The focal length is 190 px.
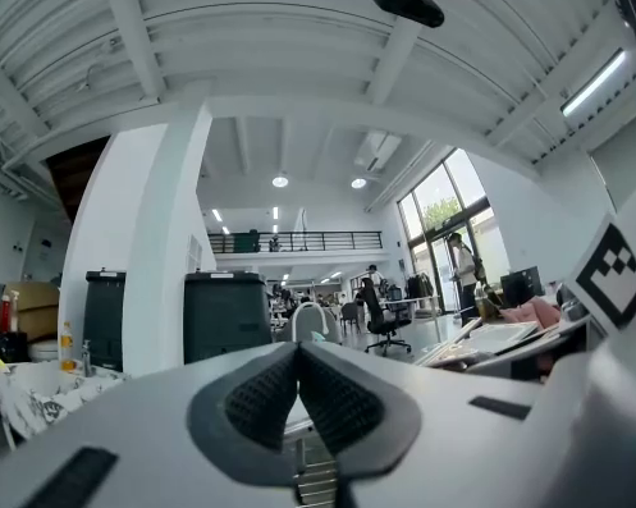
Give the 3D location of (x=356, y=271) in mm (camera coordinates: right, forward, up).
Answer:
(1341, 6699, -625)

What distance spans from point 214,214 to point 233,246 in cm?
132.1

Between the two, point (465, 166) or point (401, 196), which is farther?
point (401, 196)

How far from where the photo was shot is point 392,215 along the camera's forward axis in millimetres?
6716

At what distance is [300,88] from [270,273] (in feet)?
17.824

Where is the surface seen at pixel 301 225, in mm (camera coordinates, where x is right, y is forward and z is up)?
(-541, 6276, 932)

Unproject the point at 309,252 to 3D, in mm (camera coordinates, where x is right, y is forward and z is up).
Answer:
(-284, 6160, 41)

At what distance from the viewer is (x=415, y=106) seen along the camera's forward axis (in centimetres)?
154.6

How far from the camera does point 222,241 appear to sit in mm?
5721

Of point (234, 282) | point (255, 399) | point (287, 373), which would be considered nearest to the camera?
point (255, 399)

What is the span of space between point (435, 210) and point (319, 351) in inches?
254.45

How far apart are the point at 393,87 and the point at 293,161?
4.645m

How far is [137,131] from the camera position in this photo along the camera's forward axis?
3.890 ft

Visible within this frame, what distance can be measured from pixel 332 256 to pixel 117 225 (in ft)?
18.329

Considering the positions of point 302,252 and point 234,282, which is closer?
point 234,282

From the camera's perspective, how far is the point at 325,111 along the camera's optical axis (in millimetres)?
1376

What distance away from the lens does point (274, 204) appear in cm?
613.1

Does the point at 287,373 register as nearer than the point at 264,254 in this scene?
Yes

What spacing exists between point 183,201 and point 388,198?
22.739ft

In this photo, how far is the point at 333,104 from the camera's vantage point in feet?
4.315

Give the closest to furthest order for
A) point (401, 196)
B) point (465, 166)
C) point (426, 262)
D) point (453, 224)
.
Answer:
point (465, 166) → point (453, 224) → point (426, 262) → point (401, 196)

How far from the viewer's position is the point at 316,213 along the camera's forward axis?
642.8cm

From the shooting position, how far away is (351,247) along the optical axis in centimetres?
644.3
